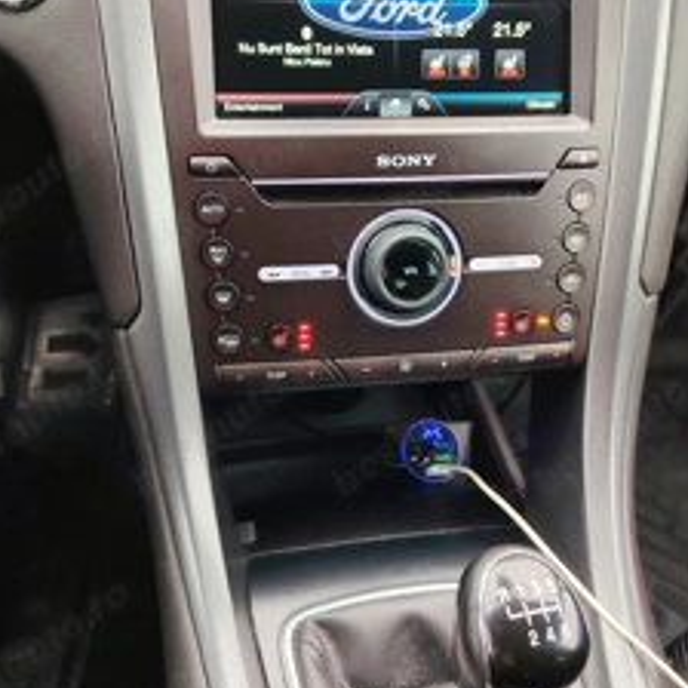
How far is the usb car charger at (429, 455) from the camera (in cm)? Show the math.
Edges: (429, 418), (429, 484)
True size ≈ 3.8 cm
Size in pixels = 484 − 418 = 66 px
Focal length ≈ 850 px
Distance = focal length × true size / size in pixels = 850 × 3.8 / 66 = 48.9 cm
